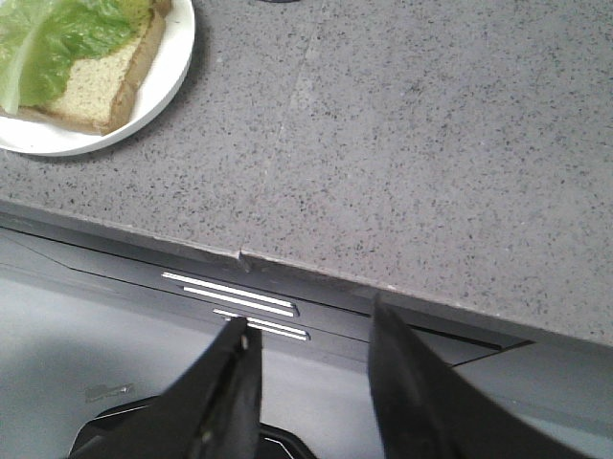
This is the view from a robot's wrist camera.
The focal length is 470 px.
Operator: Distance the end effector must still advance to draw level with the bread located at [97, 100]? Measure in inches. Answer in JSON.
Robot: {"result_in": 8.9}
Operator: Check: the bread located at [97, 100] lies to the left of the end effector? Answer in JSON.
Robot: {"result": true}
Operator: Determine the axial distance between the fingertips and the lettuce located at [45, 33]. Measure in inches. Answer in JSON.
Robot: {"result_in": 9.7}
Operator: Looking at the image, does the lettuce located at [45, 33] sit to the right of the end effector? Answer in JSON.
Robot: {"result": false}
